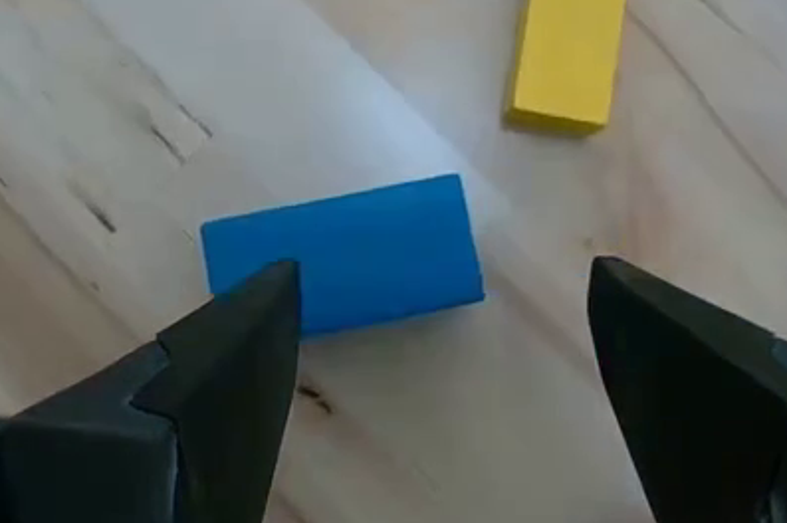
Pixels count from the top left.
When the yellow block at (573, 18) is spotted before the blue block at (379, 242) during a straight side-to-side glance across the photo, toward which side, left or right, is the glance moving? Left
If something struck the yellow block at (573, 18) on its right as seen in the photo, would the yellow block at (573, 18) move toward the middle or the edge of the frame? The middle
